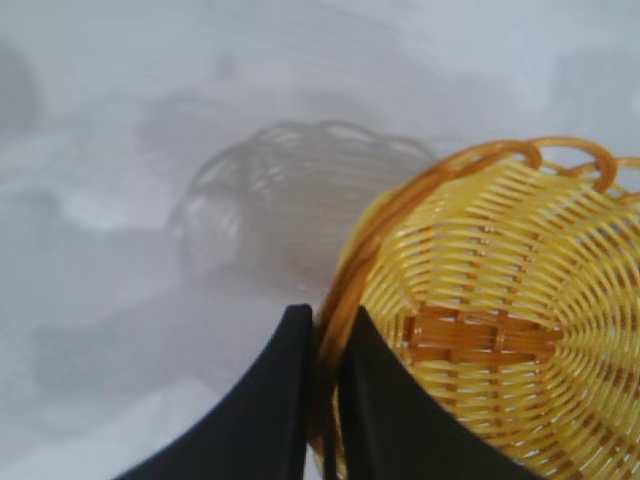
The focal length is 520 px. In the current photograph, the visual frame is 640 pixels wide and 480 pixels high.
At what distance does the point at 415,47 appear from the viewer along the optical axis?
197 mm

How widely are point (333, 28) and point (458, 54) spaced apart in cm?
5.5

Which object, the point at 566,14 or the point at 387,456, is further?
the point at 566,14

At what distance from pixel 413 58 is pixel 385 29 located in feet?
0.049

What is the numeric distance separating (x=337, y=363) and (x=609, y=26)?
216 mm

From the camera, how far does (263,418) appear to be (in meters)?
0.076

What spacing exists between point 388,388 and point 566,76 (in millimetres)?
194

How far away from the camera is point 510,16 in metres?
0.216

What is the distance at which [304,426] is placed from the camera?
73mm

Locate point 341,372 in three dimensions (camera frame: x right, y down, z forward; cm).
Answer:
(0.3, 2.7, 9.6)

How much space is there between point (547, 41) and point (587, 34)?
0.021 m

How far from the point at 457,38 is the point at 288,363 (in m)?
0.163

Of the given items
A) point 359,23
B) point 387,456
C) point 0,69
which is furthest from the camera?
point 359,23

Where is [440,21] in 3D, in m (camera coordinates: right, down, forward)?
(0.045, -0.081, 0.204)

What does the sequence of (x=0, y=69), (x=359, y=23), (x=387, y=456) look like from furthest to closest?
(x=359, y=23) > (x=0, y=69) > (x=387, y=456)

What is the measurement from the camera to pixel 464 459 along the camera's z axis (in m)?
0.064

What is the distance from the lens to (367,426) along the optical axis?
0.241 ft

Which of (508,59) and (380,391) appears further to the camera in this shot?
(508,59)

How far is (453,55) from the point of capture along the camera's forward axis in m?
0.204

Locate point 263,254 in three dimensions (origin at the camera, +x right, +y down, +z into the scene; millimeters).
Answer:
(-21, 9, 172)

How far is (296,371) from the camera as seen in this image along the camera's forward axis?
0.293ft

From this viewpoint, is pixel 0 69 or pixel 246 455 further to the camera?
pixel 0 69

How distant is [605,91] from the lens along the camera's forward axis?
233mm
